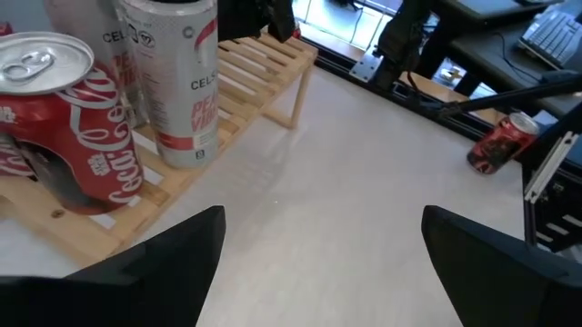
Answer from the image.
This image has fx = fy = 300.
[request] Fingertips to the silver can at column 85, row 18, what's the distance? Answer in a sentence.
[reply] From the fingertips, the distance to the silver can at column 85, row 18 comes to 214 millimetres.
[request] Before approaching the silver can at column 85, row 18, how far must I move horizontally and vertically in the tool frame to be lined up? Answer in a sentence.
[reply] To line the gripper up with the silver can at column 85, row 18 in its own frame, it should move 153 millimetres left and 83 millimetres up.
